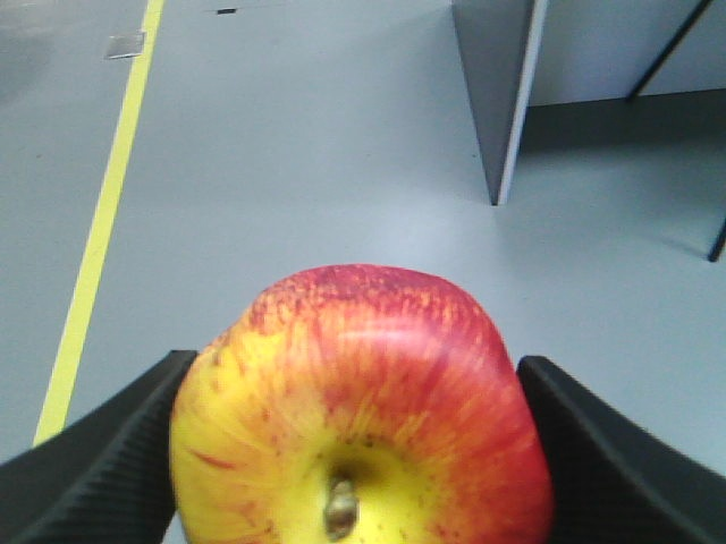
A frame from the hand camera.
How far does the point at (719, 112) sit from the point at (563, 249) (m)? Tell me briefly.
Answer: About 0.62 meters.
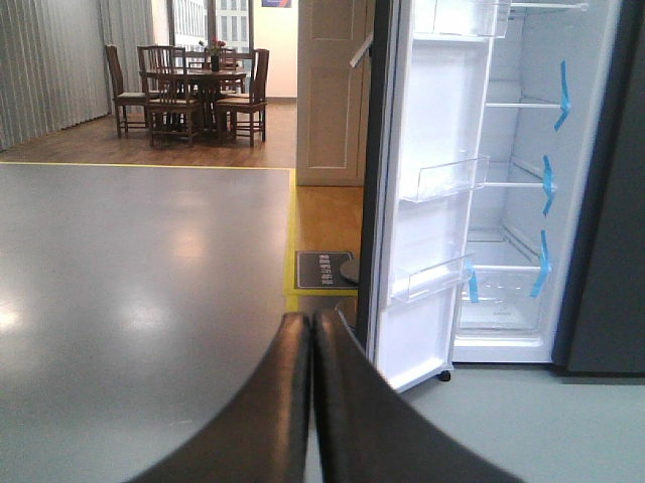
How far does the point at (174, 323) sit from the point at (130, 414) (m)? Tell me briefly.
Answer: About 0.46 meters.
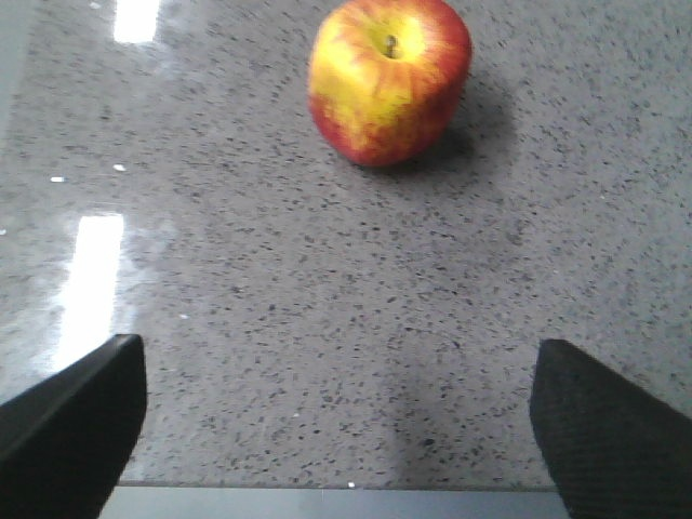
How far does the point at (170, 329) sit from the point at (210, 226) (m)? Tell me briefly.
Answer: About 0.05 meters.
